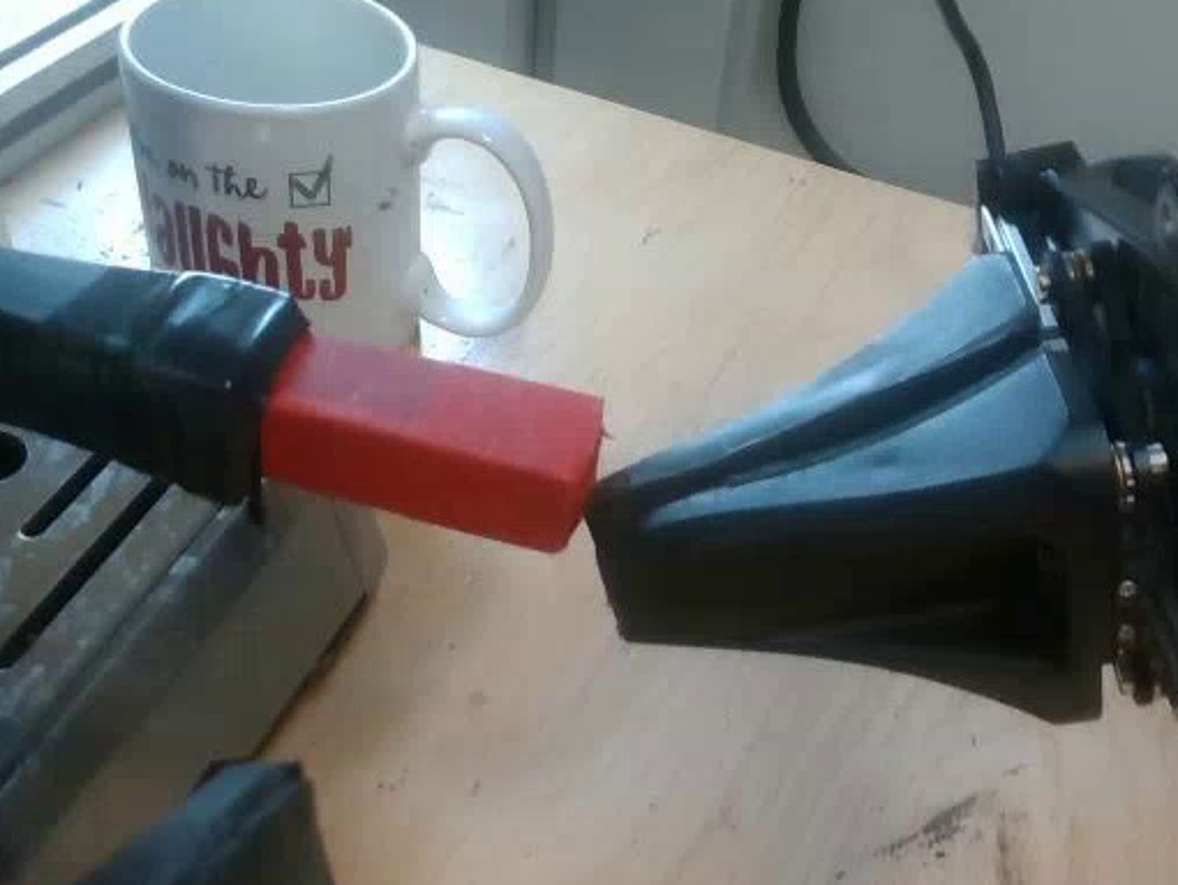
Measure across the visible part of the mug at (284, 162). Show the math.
Physical size ~ 11.2 cm
Endpoints: (135, 162), (539, 162)
Size in the image = 539 - 135 = 404 px
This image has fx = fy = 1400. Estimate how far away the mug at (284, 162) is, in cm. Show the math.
Distance = focal length * physical size / size in the image = 1400 * 11.2 / 404 = 38.8 cm
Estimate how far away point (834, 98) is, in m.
1.42
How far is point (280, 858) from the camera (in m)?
0.11
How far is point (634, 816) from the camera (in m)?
0.34
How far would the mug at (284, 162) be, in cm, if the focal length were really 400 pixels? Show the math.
Distance = focal length * physical size / size in the image = 400 * 11.2 / 404 = 11.1 cm
